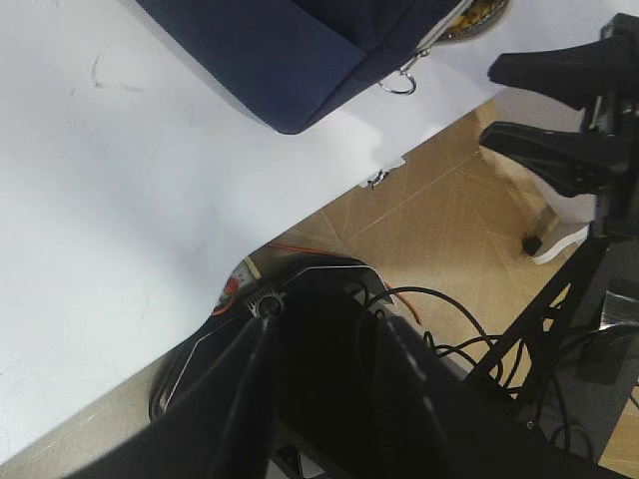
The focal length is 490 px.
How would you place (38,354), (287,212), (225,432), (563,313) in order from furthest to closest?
1. (563,313)
2. (287,212)
3. (38,354)
4. (225,432)

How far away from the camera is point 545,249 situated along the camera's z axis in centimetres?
134.6

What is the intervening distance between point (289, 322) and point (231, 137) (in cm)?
62.3

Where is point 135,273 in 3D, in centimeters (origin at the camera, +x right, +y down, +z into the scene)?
(-12.1, 3.2, 32.1)

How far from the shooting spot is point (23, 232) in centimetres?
29.9

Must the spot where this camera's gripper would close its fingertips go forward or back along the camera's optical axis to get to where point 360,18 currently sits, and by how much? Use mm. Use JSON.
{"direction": "forward", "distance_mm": 122}

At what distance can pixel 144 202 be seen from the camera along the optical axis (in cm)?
32.5

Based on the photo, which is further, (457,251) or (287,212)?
(457,251)

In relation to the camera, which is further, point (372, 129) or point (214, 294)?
point (372, 129)

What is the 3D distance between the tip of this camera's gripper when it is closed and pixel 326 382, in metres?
0.684

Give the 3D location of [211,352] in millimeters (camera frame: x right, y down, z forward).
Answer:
(-208, 244, 935)

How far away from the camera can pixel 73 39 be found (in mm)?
315

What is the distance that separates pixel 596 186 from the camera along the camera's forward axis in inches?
10.99

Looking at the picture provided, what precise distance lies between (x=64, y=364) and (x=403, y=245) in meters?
1.009

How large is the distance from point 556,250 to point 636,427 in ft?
2.060

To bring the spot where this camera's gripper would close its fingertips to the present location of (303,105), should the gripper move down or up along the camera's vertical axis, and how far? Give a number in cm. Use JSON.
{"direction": "up", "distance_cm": 11.1}

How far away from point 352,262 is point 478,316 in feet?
1.422

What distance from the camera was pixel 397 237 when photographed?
1238 mm

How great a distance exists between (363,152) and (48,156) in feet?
0.720

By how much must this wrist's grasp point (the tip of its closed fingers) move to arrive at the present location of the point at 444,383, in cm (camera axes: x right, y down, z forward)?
(1.9, -0.7, -3.4)

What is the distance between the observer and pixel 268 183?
14.08 inches

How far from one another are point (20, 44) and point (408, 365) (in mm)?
322

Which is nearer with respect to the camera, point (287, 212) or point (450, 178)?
point (287, 212)

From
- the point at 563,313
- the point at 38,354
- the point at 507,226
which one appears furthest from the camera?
the point at 507,226

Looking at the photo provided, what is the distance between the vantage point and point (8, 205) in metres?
0.297

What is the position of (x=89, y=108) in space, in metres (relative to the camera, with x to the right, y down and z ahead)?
(-0.148, -0.074, 0.316)

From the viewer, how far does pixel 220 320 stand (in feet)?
3.111
